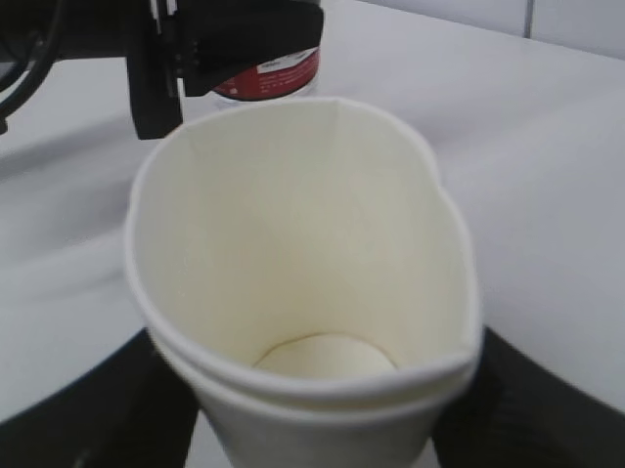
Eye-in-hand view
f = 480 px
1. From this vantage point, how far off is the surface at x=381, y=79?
42.1 cm
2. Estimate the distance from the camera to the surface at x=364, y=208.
13.1 cm
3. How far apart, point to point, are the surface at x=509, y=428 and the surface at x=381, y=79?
39.0 cm
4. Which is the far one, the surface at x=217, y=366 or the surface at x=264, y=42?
the surface at x=264, y=42
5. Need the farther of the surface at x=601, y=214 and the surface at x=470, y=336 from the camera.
the surface at x=601, y=214
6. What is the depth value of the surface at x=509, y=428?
6.9 cm
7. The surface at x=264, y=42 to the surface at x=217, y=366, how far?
19.4 cm
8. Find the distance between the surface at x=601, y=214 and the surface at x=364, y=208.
17.0 cm
